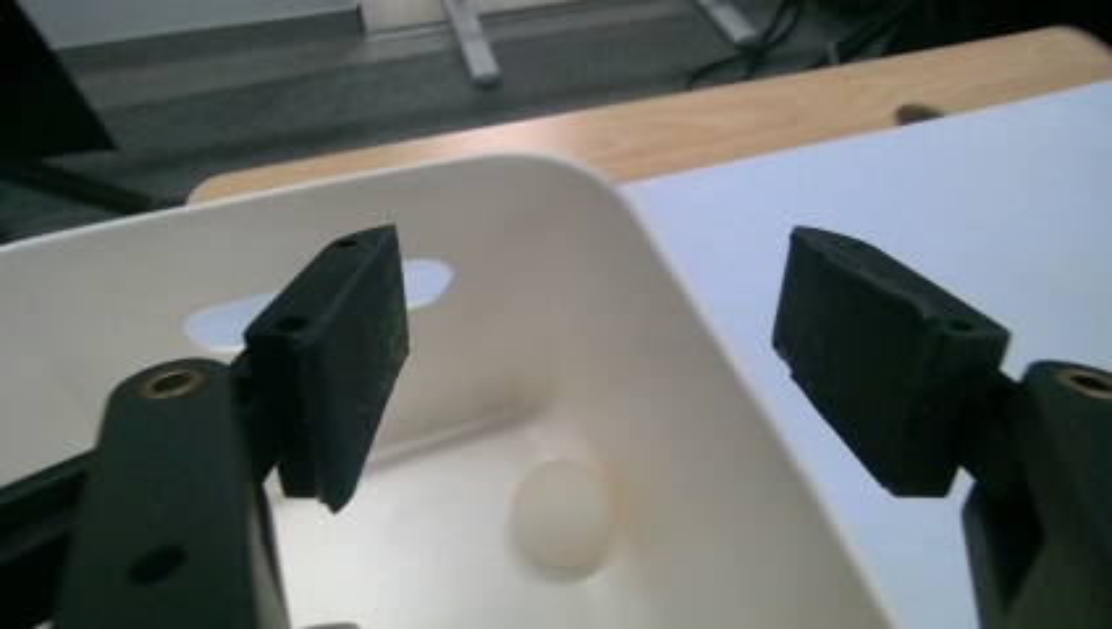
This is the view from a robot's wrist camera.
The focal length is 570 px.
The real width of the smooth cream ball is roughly 4.3 cm.
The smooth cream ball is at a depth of 24.0 cm.
